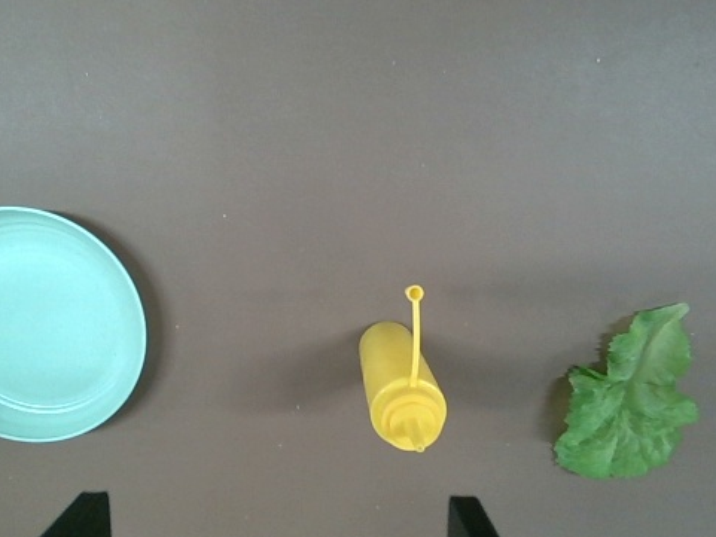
Between the yellow sauce bottle at (401, 387) and the lettuce leaf at (628, 403), the one closer to the camera is the yellow sauce bottle.
The camera is separated from point (444, 121) by 46.5 cm.
The distance from the camera to point (366, 320) is 48.9 cm.
The photo places point (505, 125) at a depth of 46.9 cm.
From the lens, point (72, 241) is about 45.2 cm away.
Point (201, 525) sits 51.3 cm from the camera.
In the real scene, the yellow sauce bottle at (401, 387) and the lettuce leaf at (628, 403) are separated by 26.4 cm, point to point.
The estimated depth of point (72, 466) from the camera is 49.5 cm.
